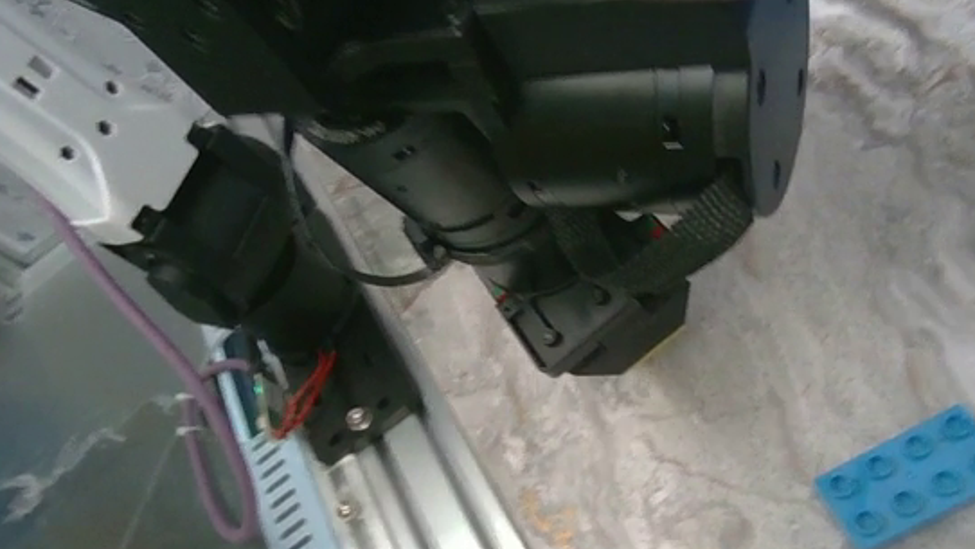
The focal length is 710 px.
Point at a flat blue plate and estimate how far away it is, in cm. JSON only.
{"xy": [914, 476], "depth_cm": 26.5}
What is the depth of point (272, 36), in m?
0.133
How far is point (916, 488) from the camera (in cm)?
26.3
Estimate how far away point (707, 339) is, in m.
0.343
